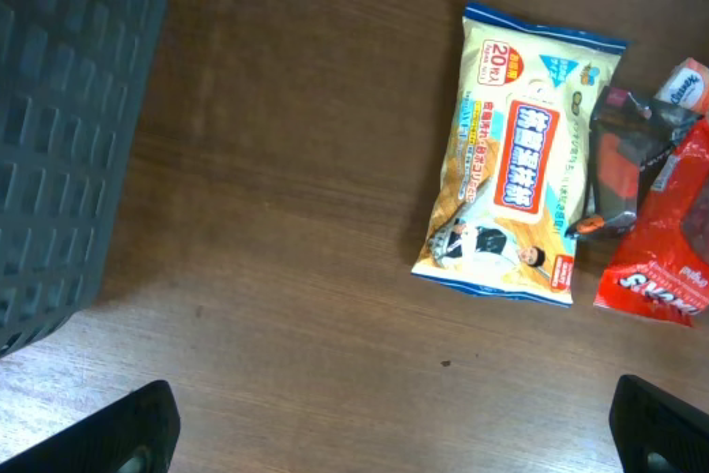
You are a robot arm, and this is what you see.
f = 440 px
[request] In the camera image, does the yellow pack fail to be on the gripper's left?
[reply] yes
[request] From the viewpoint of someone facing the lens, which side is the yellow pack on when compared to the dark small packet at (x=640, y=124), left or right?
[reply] right
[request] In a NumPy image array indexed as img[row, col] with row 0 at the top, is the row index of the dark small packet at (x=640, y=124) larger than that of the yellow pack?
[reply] no
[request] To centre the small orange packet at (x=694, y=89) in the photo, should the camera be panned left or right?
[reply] right
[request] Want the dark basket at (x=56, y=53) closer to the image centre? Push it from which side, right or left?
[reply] left
